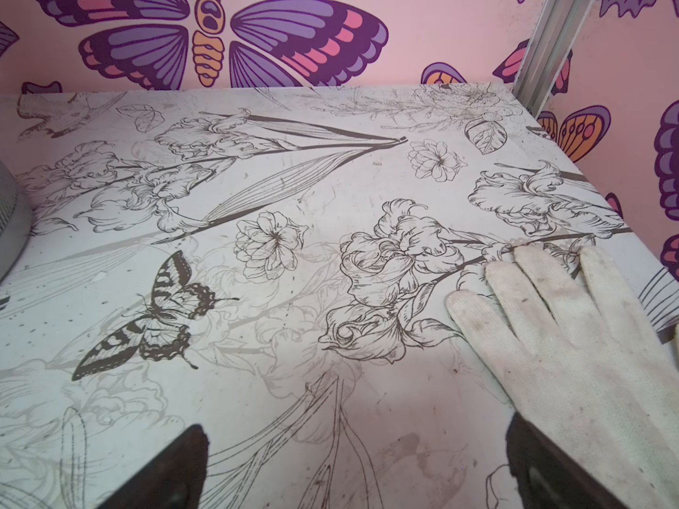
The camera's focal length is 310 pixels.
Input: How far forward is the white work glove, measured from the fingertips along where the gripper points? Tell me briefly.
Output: Roughly 43 mm ahead of the tips.
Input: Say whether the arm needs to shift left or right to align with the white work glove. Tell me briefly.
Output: Right.
